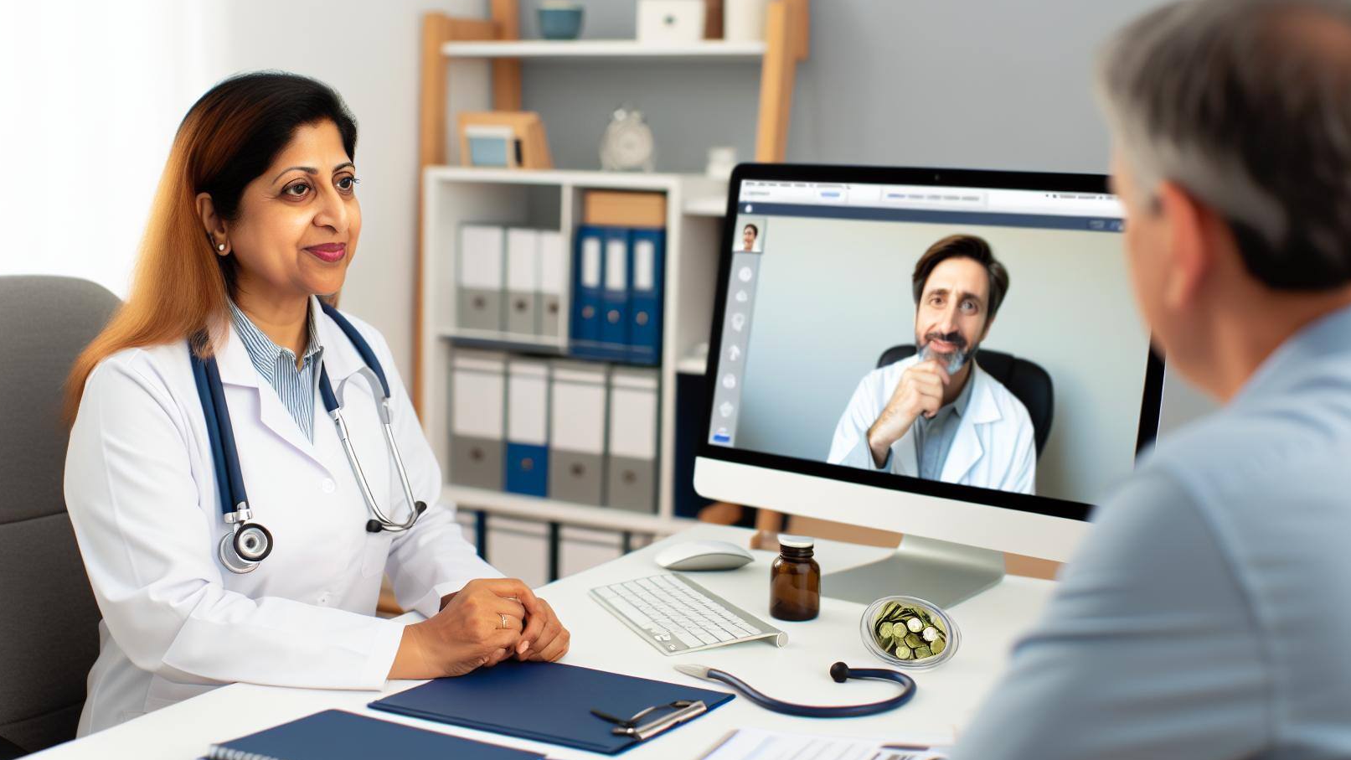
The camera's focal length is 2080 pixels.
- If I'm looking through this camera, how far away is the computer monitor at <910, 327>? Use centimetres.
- Depth: 216.2 cm.
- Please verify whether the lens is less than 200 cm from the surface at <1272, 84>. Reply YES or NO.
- YES
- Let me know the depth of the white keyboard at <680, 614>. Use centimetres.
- About 209.2 cm.
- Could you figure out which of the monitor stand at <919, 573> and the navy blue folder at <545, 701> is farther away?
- My answer is the monitor stand.
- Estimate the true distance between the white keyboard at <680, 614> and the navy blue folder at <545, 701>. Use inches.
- approx 11.0 in
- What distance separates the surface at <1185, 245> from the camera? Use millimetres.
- That's 1326 mm.
